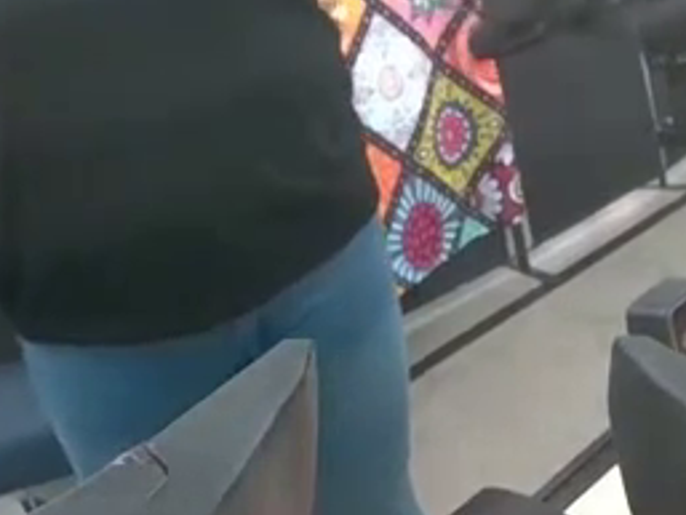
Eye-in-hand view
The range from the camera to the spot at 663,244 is 2.839 meters.
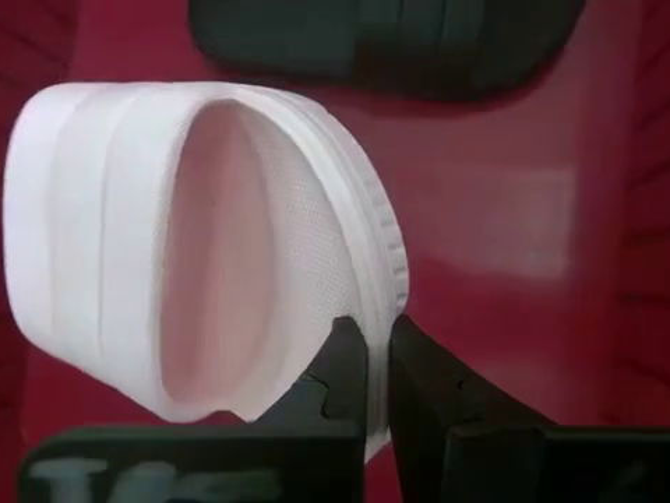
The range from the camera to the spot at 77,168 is 0.110 meters.
